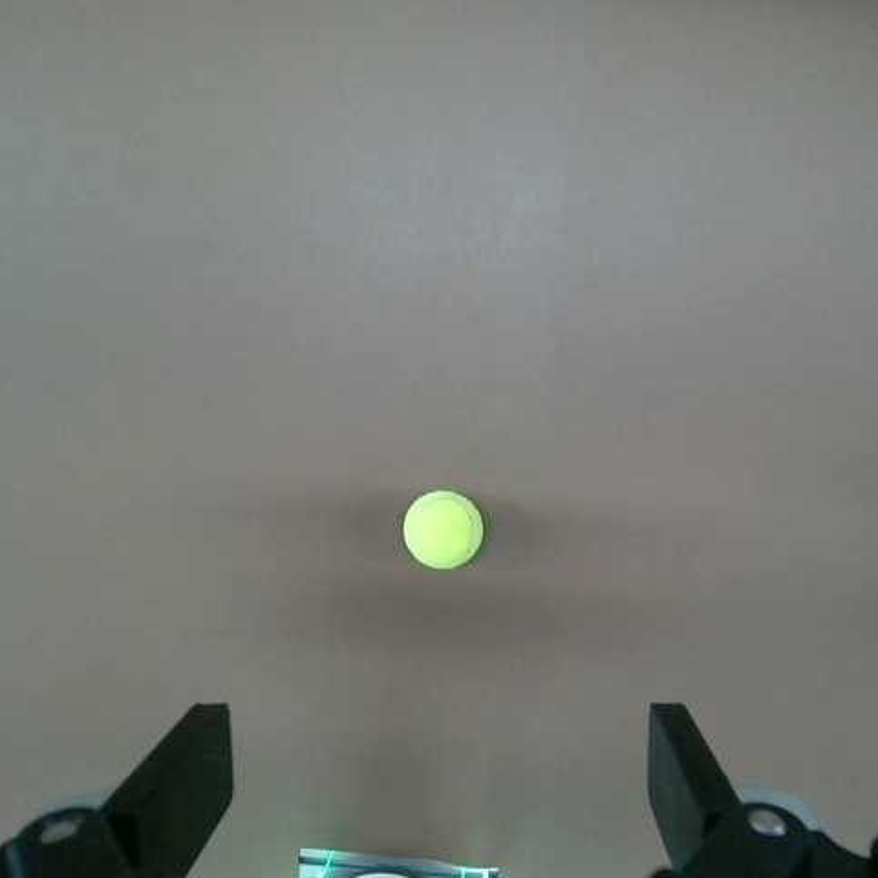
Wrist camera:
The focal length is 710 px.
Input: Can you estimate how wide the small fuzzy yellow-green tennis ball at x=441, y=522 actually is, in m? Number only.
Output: 0.064
